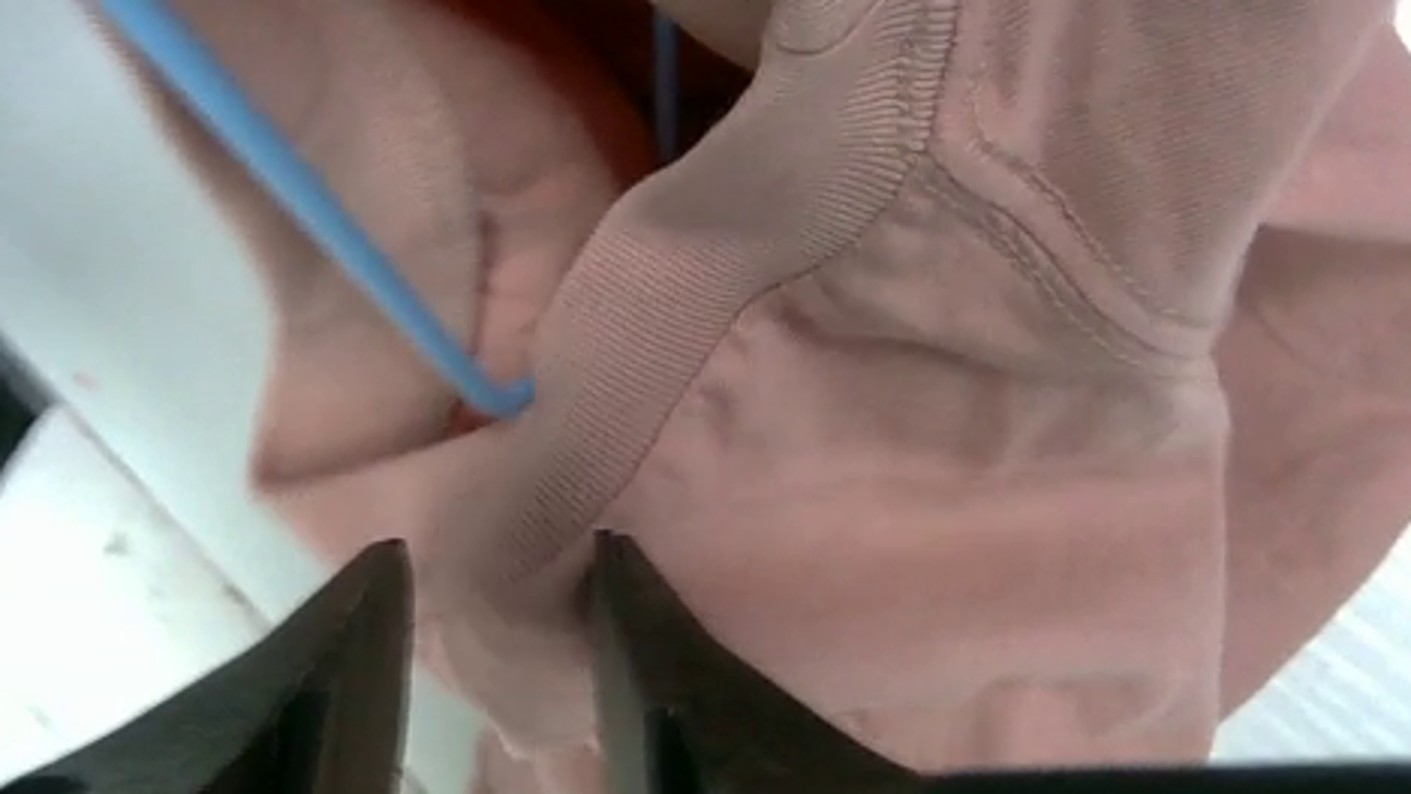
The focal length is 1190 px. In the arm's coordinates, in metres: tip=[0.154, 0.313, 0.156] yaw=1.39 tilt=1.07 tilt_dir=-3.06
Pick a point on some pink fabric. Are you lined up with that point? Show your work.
Pink fabric: pixel (1048, 344)
Going straight down, the gripper lands at: (510, 565)
Gap right in the picture ≈ 0.065 m
Gap up in the picture ≈ 0.025 m
Picture right, in the arm's axes = (cos(yaw), sin(yaw)) = (cos(1.39), sin(1.39)) = (0.180, 0.984)
Picture up, in the arm's axes = (-sin(yaw), cos(yaw)) = (-0.984, 0.180)
Move = gap right × picture right + gap up × picture up = 0.065 × (0.180, 0.984) + 0.025 × (-0.984, 0.180) = (-0.013, 0.068) m
Goal = tip + move = (0.154, 0.313) + (-0.013, 0.068) = (0.141, 0.381) m
Length of the move = √((-0.013)² + 0.068²) = 0.069 m
Lined up (within 0.02 m)? 0.069 ≥ 0.02, so no
